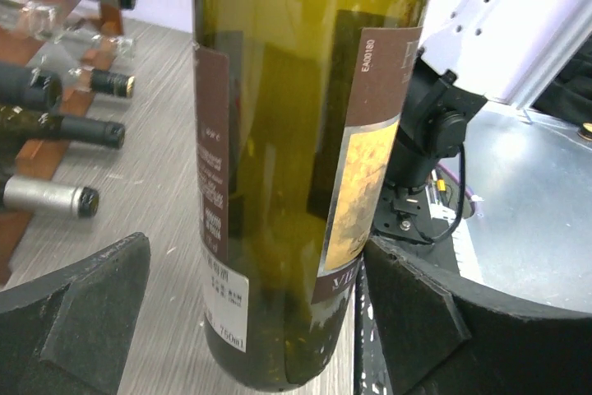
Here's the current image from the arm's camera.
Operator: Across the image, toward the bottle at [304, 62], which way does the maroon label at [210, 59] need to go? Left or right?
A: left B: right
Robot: B
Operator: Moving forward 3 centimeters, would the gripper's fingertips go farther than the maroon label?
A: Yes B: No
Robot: A
